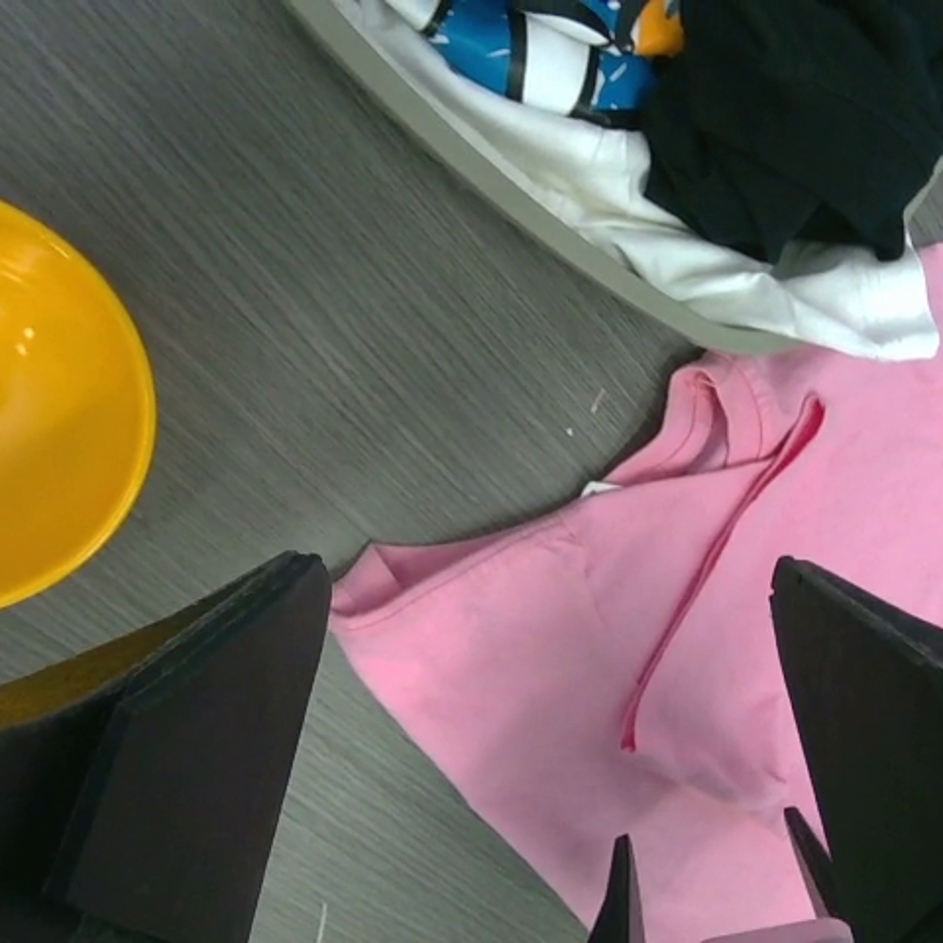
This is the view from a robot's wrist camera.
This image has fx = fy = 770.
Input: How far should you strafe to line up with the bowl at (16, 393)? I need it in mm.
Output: Estimate: 163 millimeters to the left.
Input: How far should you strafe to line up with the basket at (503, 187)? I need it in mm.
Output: Estimate: 14 millimeters to the left.
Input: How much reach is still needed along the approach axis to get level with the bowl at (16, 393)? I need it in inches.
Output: Roughly 3.4 inches.
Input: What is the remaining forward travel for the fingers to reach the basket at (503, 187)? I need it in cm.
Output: 13.3 centimeters in the pointing direction.
